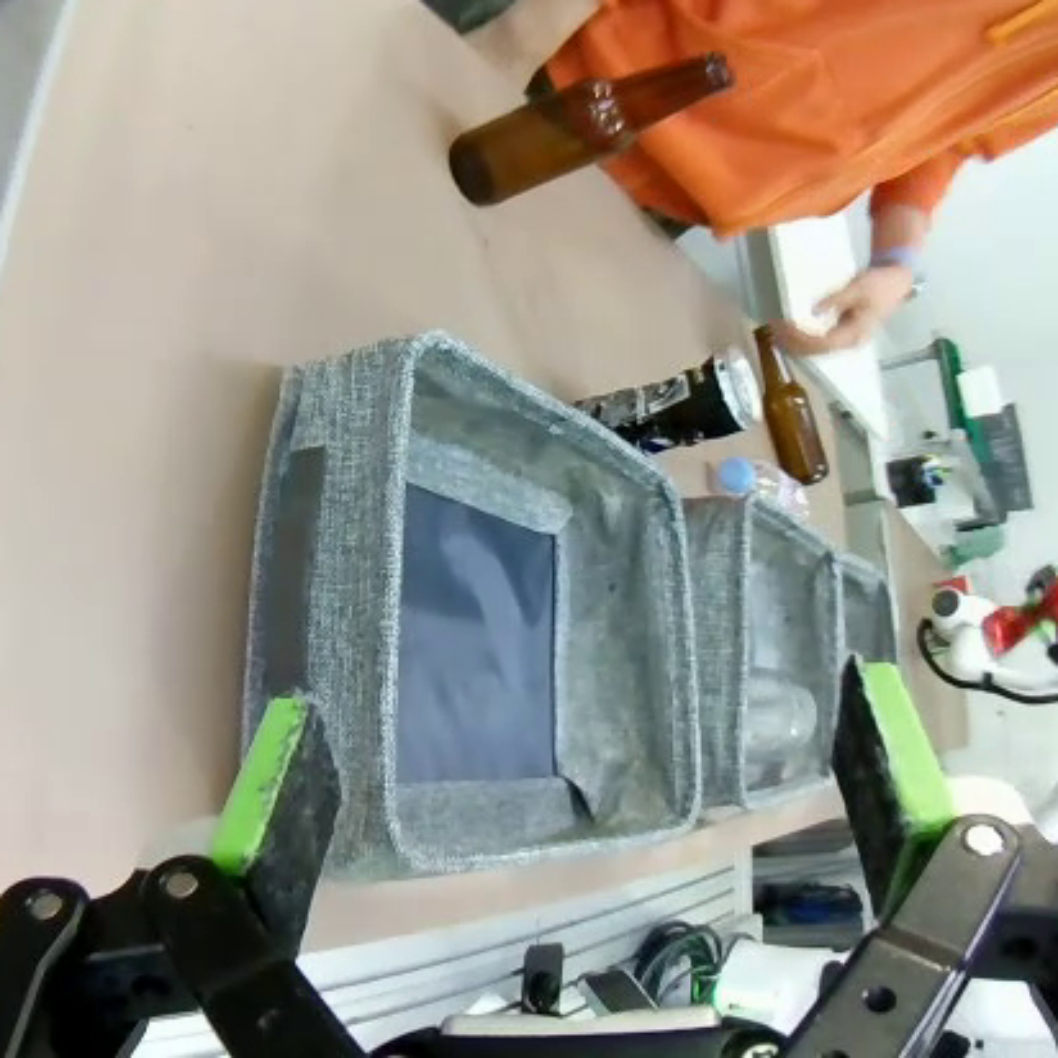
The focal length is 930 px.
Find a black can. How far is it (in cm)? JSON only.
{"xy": [712, 401], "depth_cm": 57.9}
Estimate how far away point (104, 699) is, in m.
0.341
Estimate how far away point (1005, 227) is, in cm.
249.0
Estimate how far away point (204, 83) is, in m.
0.447
